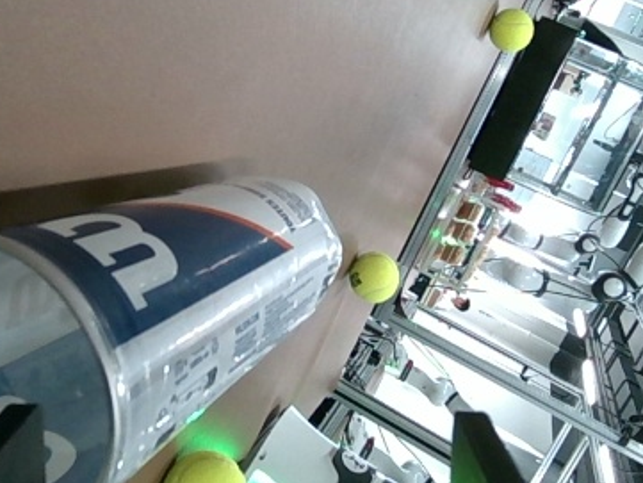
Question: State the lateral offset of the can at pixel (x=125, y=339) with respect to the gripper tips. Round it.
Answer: left by 3cm

